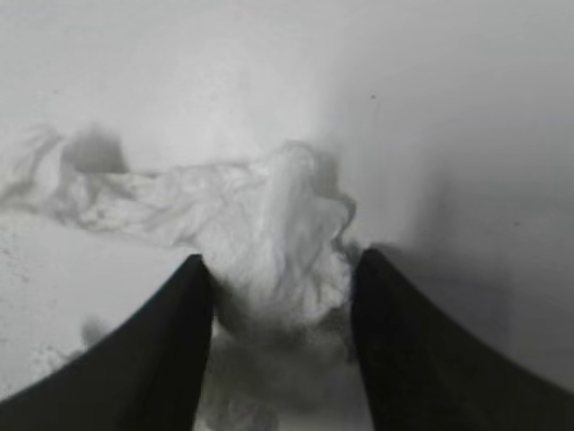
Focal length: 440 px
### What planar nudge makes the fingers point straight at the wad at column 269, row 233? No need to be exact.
left by 4 mm, up by 21 mm

